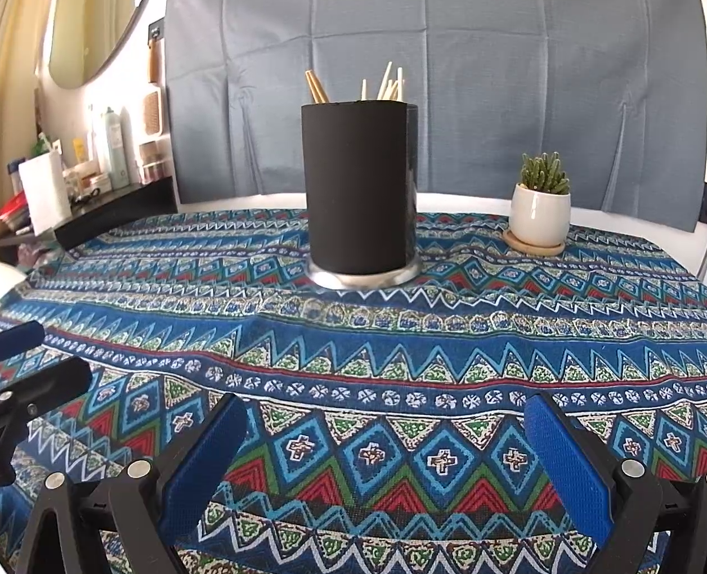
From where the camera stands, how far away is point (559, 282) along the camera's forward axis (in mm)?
307

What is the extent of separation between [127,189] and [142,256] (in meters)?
0.364

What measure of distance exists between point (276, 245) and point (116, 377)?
9.70 inches

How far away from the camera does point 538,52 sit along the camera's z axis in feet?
1.400

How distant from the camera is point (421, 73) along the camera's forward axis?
506mm

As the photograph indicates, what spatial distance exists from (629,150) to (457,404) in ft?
1.982

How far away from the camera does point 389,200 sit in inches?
11.40

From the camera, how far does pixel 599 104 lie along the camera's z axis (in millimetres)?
431

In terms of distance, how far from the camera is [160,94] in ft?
2.057

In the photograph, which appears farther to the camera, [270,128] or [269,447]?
[270,128]

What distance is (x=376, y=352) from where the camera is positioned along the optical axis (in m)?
0.230

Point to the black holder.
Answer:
(360, 184)

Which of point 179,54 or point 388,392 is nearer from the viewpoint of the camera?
point 388,392

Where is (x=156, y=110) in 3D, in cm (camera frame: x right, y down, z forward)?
(-47.0, -41.5, 64.2)

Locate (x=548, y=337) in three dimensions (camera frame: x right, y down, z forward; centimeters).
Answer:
(14.5, 3.7, 22.9)

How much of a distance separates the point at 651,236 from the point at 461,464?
26.35 inches

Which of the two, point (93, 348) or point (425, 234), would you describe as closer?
point (93, 348)

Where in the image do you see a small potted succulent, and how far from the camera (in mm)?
(543, 206), 347 mm

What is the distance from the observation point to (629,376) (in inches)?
7.03
